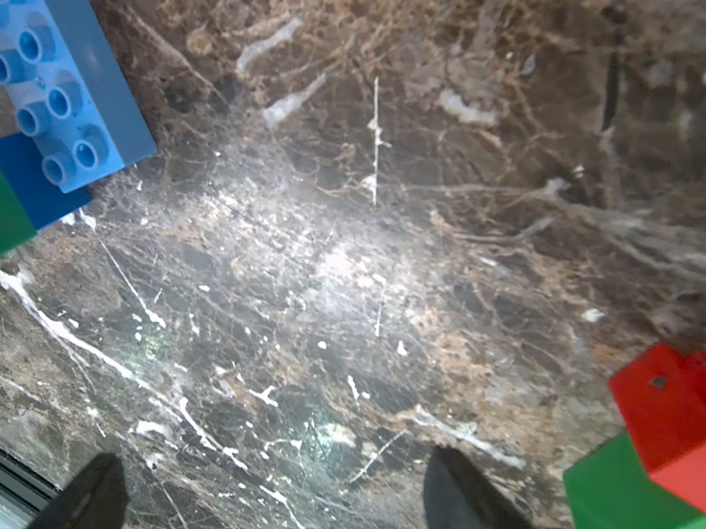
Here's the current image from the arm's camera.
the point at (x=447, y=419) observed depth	16.9 centimetres
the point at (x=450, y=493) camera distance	9.1 centimetres
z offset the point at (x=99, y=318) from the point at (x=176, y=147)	4.7 centimetres
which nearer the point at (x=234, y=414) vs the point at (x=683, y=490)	The point at (x=683, y=490)
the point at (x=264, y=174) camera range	13.6 centimetres
